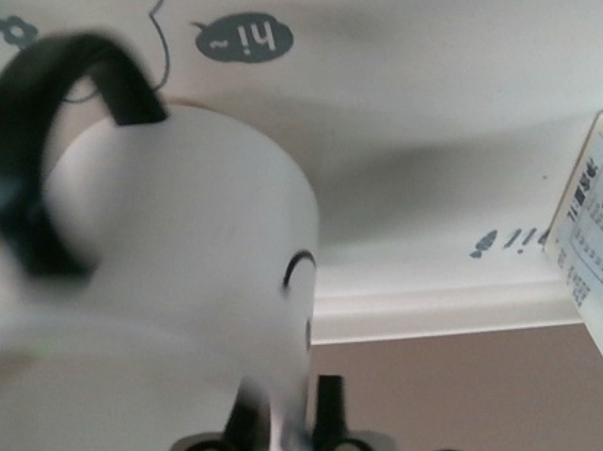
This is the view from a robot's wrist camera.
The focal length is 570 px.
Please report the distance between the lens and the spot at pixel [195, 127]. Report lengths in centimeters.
16.6cm

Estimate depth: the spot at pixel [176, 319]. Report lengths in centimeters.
11.9cm

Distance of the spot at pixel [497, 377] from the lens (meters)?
0.308m

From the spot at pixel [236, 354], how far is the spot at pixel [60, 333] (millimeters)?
35mm

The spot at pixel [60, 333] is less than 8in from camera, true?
yes

